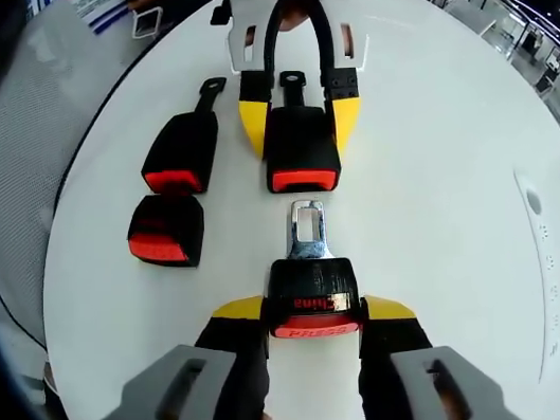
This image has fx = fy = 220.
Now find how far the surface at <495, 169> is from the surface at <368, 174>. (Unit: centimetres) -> approximately 19.3 cm
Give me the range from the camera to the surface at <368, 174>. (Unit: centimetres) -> approximately 17.1 cm
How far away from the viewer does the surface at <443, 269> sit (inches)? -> approximately 5.3 in
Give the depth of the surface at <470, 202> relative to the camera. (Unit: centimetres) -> approximately 15.9 cm
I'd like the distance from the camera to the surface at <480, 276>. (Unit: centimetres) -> approximately 13.0 cm
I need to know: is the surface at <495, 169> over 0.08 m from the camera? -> yes
